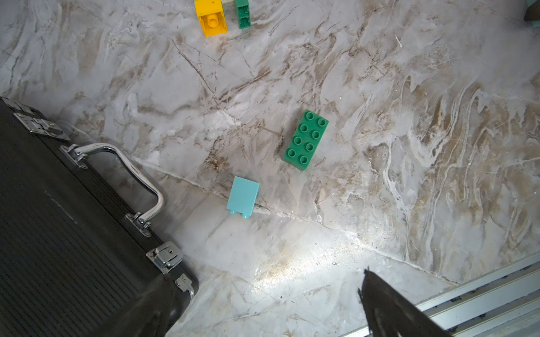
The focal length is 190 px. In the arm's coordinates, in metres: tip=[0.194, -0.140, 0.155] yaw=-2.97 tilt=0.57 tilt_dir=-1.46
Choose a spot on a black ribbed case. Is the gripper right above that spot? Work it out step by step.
Black ribbed case: at (58, 233)
Going straight down, the gripper lands at: (262, 229)
Gap right in the image ~ -0.189 m
Gap up in the image ~ 0.008 m (measured in the arm's xy plane; from this camera angle, the point appears below the landing spot)
Image right, in the arm's axes = (cos(yaw), sin(yaw)) = (cos(-2.97), sin(-2.97)) = (-0.985, -0.171)
Image up, in the arm's axes = (-sin(yaw), cos(yaw)) = (0.171, -0.985)
Move = gap right * image right + gap up * image up = -0.189 * (-0.985, -0.171) + 0.008 * (0.171, -0.985) = (0.188, 0.024) m
New position = tip + move = (0.194, -0.140) + (0.188, 0.024) = (0.382, -0.116) m
Length of the move = sqrt(0.188**2 + 0.024**2) = 0.190 m
Lined up (within 0.02 m)? 0.190 >= 0.02, so no
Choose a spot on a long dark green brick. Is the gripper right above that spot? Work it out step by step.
Long dark green brick: at (306, 139)
Going straight down, the gripper lands at: (262, 229)
Gap right in the image ~ 0.053 m
Gap up in the image ~ 0.103 m
Image right, in the arm's axes = (cos(yaw), sin(yaw)) = (cos(-2.97), sin(-2.97)) = (-0.985, -0.171)
Image up, in the arm's axes = (-sin(yaw), cos(yaw)) = (0.171, -0.985)
Move = gap right * image right + gap up * image up = 0.053 * (-0.985, -0.171) + 0.103 * (0.171, -0.985) = (-0.035, -0.111) m
New position = tip + move = (0.194, -0.140) + (-0.035, -0.111) = (0.159, -0.251) m
Length of the move = sqrt((-0.035)**2 + (-0.111)**2) = 0.116 m
Lined up (within 0.02 m)? 0.116 >= 0.02, so no
